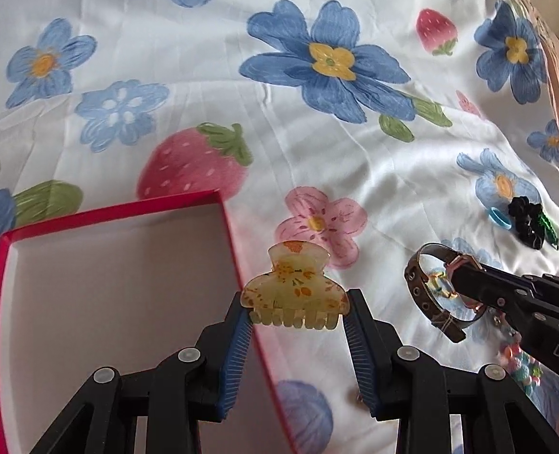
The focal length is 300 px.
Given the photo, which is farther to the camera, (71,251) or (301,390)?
(71,251)

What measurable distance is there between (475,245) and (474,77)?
0.49m

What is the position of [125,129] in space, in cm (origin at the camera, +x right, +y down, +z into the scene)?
(-17.4, -10.8, 28.9)

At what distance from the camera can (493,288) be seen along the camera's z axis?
0.458ft

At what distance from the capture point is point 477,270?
15.5cm

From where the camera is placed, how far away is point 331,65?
408mm

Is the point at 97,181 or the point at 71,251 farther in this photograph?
the point at 97,181

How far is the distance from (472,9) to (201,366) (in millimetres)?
767

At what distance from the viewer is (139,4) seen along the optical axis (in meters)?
0.28

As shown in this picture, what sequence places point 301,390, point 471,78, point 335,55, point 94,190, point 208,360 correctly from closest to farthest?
point 208,360, point 301,390, point 94,190, point 335,55, point 471,78

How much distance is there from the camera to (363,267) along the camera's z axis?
0.23m

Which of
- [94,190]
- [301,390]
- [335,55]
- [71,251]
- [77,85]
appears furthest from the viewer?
[335,55]

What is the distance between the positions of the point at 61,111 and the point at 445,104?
587mm

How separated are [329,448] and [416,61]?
607 millimetres

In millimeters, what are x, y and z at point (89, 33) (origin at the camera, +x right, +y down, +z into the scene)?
(-264, -258, 276)

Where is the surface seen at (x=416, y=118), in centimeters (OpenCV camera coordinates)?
(20.2, -16.2, 38.8)

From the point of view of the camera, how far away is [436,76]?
472 millimetres

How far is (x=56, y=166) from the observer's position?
0.810ft

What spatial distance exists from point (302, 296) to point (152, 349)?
0.12 m

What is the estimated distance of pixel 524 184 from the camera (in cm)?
35.0

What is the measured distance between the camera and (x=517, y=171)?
1.288 ft

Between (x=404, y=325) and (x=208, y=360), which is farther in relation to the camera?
(x=404, y=325)

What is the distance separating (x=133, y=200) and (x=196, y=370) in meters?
0.22
